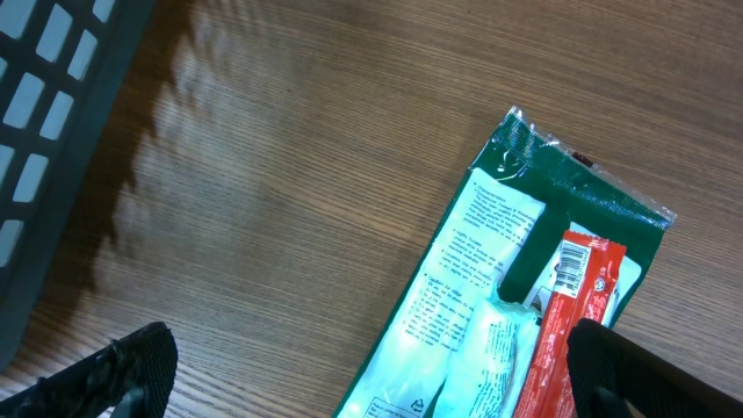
Query: Which horizontal direction, as seen in the wrist camera image, should the green pack at x=535, y=192 be moved so it's aligned with the gripper?
[A] right [B] left
Result: B
Query: Quick check: is the red packet at x=592, y=256 left or right of the hand in the frame?
[A] left [B] right
Result: B
Query: Which vertical direction in the image is the green pack at x=535, y=192 from the red packet at x=592, y=256? Choose up or down.
[A] up [B] down
Result: A
